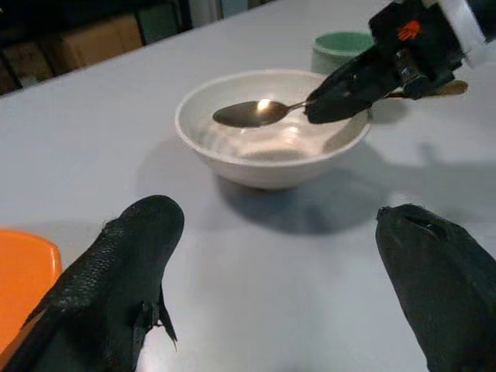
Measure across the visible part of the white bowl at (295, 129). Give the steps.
Physical size: about 15.0 cm
Edges: (176, 129), (368, 129)
Apparent size = 368 - 176 = 192 px
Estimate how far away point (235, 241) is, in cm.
25.4
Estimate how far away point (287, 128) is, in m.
0.328
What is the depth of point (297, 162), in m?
0.218
